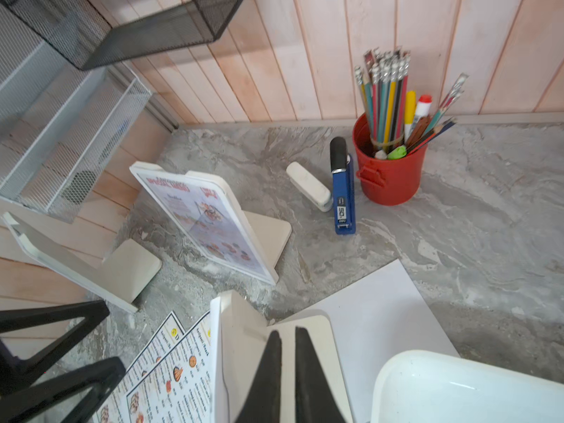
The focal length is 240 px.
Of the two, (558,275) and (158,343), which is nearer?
(558,275)

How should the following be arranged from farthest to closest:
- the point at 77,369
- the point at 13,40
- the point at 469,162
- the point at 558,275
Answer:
the point at 13,40, the point at 469,162, the point at 558,275, the point at 77,369

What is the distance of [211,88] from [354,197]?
426 millimetres

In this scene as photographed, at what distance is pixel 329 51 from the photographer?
41.0 cm

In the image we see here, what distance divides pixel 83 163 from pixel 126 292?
26.5 centimetres

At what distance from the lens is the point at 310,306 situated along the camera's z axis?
369 millimetres

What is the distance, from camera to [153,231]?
0.579 meters

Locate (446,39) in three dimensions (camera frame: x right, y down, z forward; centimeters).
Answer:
(24.1, -23.5, 33.3)

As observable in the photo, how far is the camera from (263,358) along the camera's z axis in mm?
77

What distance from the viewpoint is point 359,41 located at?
0.379m

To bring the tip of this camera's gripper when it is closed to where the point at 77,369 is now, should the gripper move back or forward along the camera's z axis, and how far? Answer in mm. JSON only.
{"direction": "forward", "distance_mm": 38}

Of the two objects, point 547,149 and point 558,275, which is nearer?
point 558,275

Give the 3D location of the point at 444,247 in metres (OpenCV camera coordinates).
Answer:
(0.231, 0.047, 0.329)

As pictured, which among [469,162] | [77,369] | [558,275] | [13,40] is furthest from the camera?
[13,40]

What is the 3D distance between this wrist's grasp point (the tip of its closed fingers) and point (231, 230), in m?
0.231

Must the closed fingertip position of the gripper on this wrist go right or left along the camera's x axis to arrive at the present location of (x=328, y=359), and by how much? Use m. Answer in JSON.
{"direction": "right", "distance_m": 0.060}

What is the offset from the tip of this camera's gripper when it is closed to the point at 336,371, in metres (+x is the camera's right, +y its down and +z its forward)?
(0.070, 0.152, 0.223)

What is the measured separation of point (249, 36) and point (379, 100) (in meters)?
0.293

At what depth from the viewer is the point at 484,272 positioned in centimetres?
29.9

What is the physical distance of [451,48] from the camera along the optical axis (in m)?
0.340

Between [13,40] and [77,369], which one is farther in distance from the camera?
[13,40]

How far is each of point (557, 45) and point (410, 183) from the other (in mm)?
241

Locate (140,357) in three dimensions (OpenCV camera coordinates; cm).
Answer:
(-26.1, 25.2, 45.2)

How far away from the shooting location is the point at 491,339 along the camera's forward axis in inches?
10.72

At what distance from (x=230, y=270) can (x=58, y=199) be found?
1.168 feet

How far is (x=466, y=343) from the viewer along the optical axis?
27.9 cm

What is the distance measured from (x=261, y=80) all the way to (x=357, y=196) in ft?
1.027
